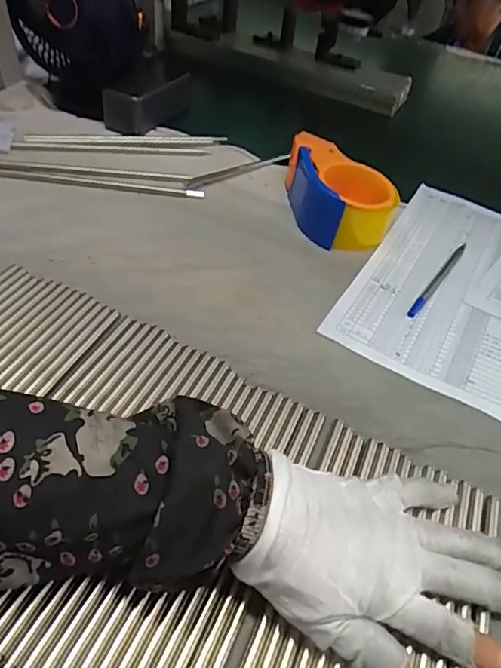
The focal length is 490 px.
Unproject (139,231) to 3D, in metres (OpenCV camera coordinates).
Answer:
(-0.108, -0.101, 0.482)

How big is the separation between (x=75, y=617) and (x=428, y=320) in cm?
35.1

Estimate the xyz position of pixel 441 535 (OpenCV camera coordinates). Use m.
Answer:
(0.109, 0.115, 0.279)

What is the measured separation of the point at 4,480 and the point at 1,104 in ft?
1.940

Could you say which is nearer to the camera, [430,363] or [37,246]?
[430,363]

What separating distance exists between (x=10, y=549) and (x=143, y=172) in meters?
0.451

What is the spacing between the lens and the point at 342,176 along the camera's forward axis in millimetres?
516

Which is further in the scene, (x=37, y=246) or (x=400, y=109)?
(x=400, y=109)

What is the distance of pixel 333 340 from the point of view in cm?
41.3

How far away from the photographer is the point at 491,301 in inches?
18.16

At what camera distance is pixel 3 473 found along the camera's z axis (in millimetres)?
203

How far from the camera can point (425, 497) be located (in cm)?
30.0

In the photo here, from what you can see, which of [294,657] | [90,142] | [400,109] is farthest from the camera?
[400,109]

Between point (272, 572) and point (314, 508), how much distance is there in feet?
0.122

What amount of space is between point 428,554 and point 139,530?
158mm

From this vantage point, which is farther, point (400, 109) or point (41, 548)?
point (400, 109)

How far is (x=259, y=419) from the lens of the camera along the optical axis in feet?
1.125

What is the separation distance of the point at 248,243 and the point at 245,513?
320 millimetres

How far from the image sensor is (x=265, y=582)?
0.239 meters

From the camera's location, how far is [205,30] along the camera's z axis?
0.880 metres

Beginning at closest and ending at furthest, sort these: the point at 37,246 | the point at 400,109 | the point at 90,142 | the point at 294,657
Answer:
the point at 294,657 < the point at 37,246 < the point at 90,142 < the point at 400,109

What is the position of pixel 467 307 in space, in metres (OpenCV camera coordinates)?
(0.201, -0.024, 0.456)

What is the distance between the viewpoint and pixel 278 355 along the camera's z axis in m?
0.392
